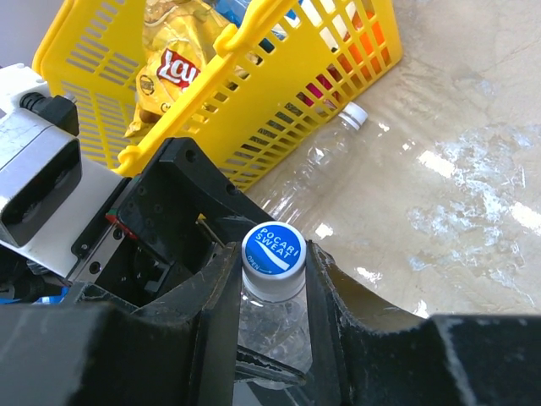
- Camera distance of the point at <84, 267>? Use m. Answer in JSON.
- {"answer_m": 0.158}
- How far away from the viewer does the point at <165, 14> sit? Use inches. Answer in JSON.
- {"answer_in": 13.7}
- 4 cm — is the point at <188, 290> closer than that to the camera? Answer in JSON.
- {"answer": false}
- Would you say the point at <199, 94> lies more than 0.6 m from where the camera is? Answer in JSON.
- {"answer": false}
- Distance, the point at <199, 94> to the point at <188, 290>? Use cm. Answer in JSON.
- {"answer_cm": 23.9}
